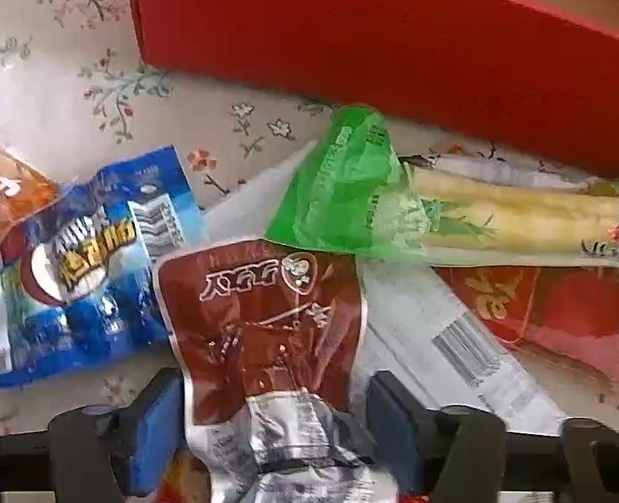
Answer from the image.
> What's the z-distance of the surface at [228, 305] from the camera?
Roughly 153 millimetres from the viewpoint.
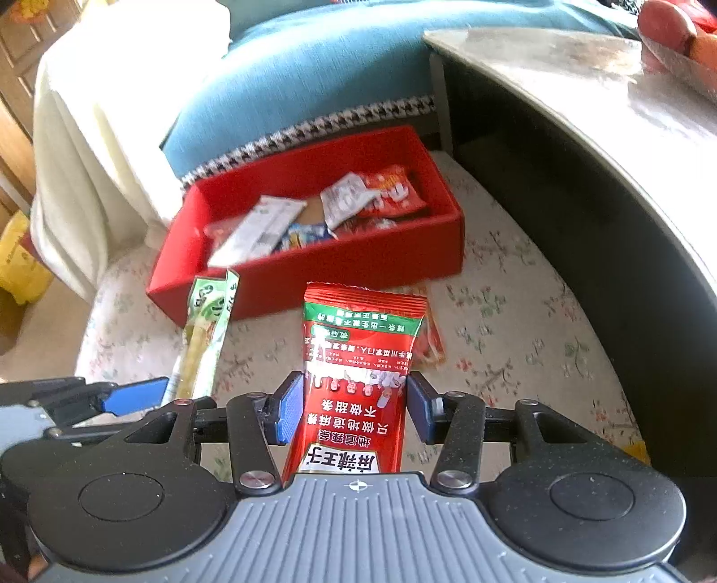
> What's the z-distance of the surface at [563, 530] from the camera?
Roughly 38 millimetres from the viewpoint.
